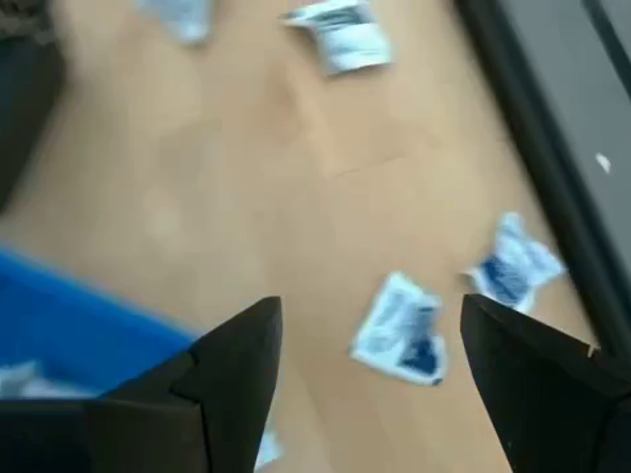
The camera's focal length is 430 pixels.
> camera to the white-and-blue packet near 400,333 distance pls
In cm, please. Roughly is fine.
The camera sees the white-and-blue packet near 400,333 at a depth of 21 centimetres.
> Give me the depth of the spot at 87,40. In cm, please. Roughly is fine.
Judging by eye, the spot at 87,40 is 23 centimetres from the camera.
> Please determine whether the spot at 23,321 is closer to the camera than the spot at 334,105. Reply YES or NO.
YES
